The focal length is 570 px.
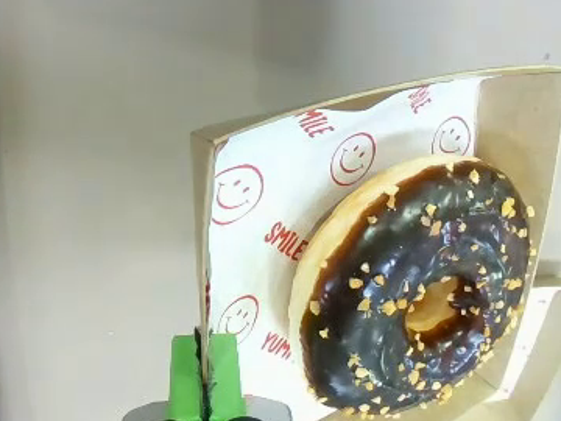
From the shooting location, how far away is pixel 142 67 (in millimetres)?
270

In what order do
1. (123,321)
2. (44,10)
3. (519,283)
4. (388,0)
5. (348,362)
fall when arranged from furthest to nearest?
(123,321), (388,0), (44,10), (519,283), (348,362)

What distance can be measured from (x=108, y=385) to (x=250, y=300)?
243 millimetres

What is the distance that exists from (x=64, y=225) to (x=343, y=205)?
7.88 inches

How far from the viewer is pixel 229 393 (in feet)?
0.38

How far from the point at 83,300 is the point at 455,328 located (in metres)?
0.23

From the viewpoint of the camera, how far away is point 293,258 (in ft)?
0.53

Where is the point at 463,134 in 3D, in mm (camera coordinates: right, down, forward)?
(61, -24, 179)

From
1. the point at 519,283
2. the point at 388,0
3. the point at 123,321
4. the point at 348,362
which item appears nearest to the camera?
the point at 348,362

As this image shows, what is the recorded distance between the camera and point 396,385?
169 millimetres

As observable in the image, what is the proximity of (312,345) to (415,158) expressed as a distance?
6.3cm

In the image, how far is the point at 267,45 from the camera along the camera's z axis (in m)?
0.28

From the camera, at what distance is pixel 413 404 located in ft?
0.58

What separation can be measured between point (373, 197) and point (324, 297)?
30 mm

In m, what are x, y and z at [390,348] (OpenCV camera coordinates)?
(0.033, 0.040, 0.161)

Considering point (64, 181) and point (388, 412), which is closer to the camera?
point (388, 412)

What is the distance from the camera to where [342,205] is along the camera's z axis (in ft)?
0.51

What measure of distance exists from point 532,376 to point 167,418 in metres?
0.40

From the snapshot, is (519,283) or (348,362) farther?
(519,283)

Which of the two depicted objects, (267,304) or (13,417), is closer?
(267,304)

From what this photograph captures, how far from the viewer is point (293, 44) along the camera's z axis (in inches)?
10.96

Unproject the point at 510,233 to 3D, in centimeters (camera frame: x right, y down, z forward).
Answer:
(7.3, 0.7, 16.9)

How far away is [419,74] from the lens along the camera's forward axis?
0.975 ft
